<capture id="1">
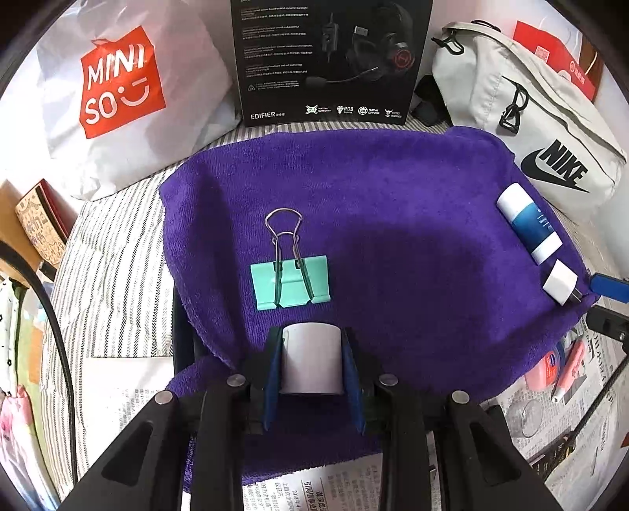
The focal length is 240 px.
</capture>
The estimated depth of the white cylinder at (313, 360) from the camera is 3.8 inches.
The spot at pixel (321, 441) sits 4.0 inches from the camera.
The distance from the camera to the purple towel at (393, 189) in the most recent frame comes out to 7.3 inches.
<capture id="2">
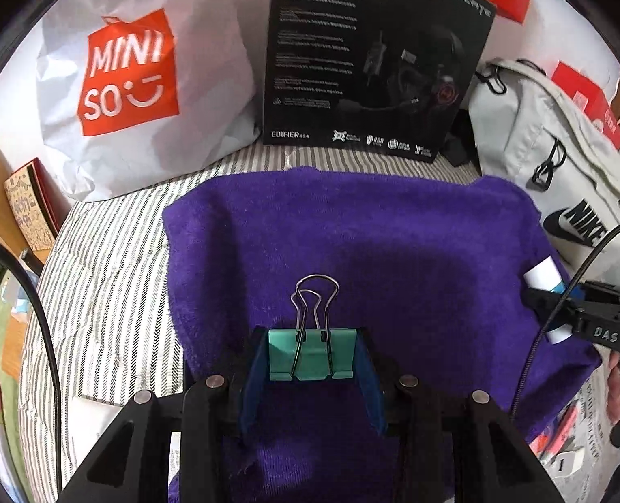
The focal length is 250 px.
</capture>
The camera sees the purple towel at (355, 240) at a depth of 7.0 inches.
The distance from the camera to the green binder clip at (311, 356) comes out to 4.2 inches.
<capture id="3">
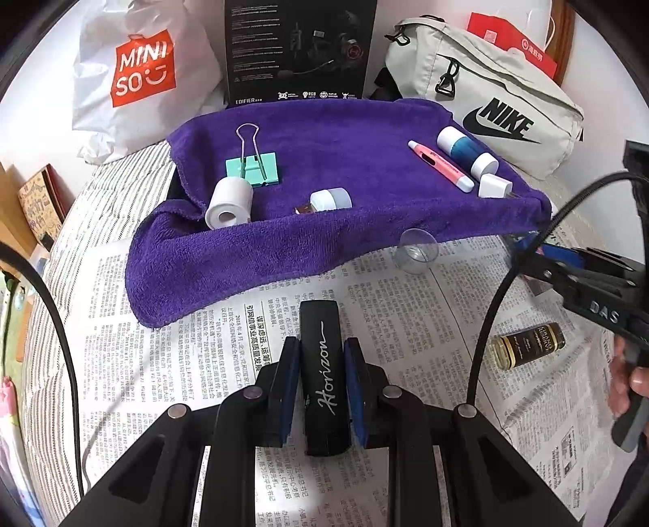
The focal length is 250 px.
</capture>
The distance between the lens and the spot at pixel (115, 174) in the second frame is 6.4 inches.
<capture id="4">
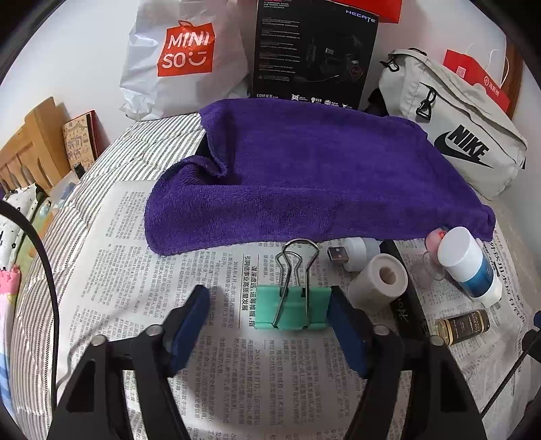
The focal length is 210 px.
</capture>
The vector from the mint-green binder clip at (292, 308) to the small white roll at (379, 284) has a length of 2.0 inches.
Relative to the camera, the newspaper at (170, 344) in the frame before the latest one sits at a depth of 4.8 inches.
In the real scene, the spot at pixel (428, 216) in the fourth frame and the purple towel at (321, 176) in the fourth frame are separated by 4.3 inches, point to point.
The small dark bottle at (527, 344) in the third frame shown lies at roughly 4.7 inches from the camera.
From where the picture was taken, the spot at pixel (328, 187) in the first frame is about 7.2 inches away.
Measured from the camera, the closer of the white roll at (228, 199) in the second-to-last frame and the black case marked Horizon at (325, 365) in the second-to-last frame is the black case marked Horizon.
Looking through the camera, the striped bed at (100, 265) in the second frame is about 5.9 inches away.
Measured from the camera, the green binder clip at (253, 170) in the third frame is 7.1 inches away.
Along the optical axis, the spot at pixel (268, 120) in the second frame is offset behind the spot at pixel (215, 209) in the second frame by 3.0 inches.
